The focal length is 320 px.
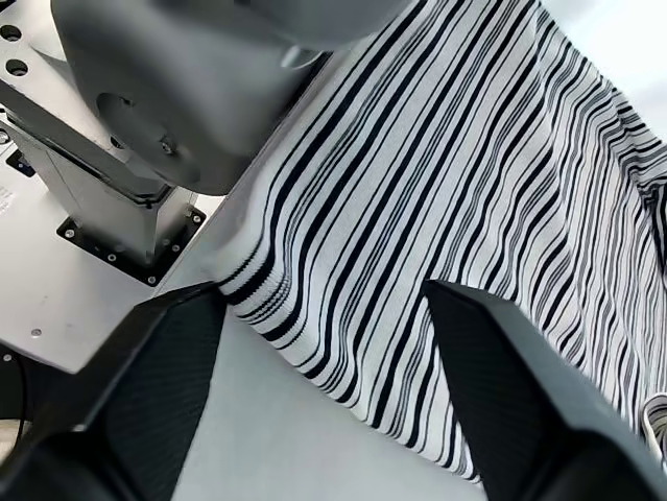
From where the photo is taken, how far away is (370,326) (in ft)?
0.464

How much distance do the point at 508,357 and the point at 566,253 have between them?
215 millimetres

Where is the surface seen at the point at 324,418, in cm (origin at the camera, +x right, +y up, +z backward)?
(-0.5, -8.3, -15.3)

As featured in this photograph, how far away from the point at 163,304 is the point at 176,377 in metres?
0.018

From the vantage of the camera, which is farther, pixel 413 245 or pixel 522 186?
pixel 522 186

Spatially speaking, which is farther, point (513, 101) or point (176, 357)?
point (513, 101)

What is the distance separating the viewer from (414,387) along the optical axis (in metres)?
0.153

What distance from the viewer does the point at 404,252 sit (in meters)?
0.153

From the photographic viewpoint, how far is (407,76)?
15.4 cm

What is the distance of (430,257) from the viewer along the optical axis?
0.164m

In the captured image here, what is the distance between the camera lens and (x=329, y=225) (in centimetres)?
12.7

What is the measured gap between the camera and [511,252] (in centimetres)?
20.4

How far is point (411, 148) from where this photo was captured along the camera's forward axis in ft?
0.515

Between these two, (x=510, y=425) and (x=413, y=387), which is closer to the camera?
(x=510, y=425)

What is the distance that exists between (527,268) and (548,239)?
1.21 inches

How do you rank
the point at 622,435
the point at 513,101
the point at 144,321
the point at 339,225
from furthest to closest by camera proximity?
the point at 513,101 → the point at 339,225 → the point at 144,321 → the point at 622,435

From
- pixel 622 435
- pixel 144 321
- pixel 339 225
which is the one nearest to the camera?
pixel 622 435

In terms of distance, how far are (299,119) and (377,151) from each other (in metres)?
0.040

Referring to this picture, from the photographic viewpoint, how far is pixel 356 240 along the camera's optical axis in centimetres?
13.7

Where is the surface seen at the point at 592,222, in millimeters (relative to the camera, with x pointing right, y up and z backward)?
(215, 23, -268)

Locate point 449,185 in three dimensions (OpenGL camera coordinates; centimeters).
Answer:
(6.3, 3.5, -17.5)

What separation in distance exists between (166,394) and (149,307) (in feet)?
0.066
